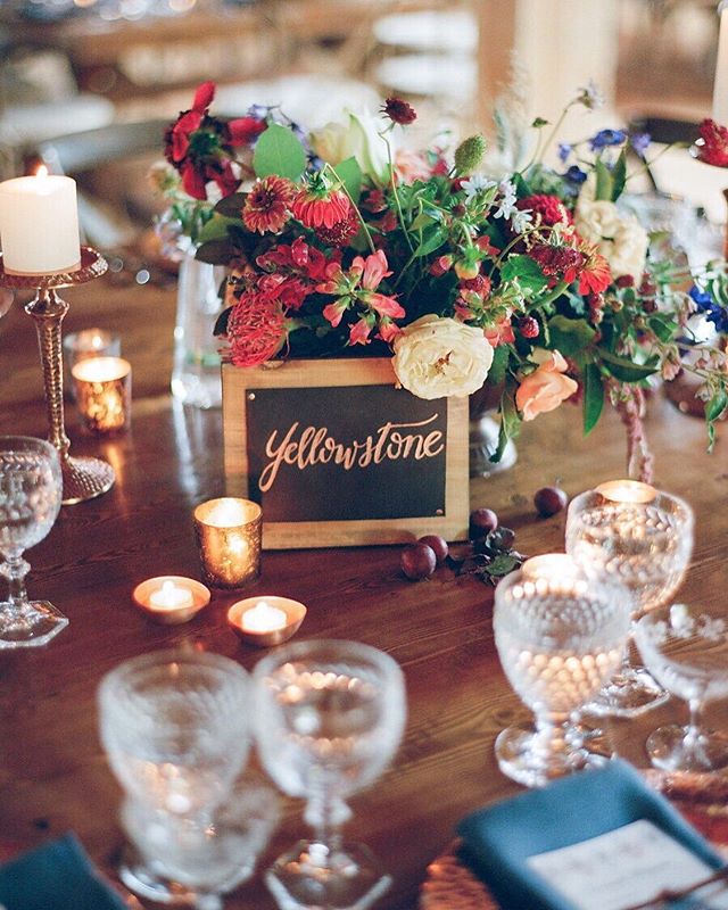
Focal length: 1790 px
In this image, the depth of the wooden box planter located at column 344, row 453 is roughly 50.5 inches.
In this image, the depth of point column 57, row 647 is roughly 45.9 inches.
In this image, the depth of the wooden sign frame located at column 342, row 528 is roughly 50.8 inches.
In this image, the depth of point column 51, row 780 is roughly 41.5 inches.
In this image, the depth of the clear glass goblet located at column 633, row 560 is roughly 44.5 inches.
